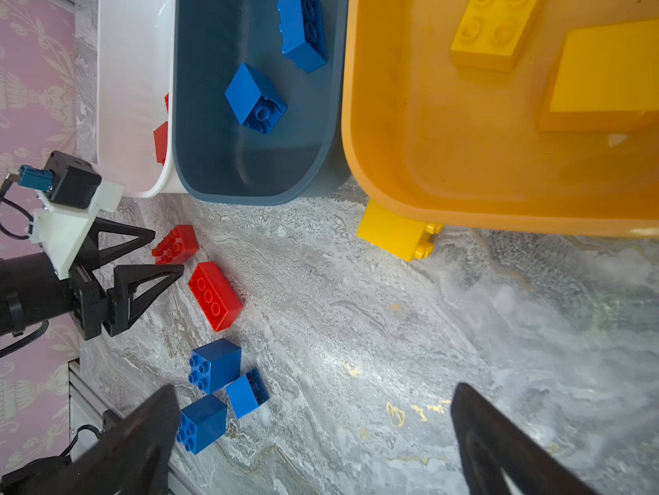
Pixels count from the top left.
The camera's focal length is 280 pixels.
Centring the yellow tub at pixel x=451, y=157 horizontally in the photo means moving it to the left.
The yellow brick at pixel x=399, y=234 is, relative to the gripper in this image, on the right.
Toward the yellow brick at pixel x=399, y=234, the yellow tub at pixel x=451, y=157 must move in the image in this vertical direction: down.
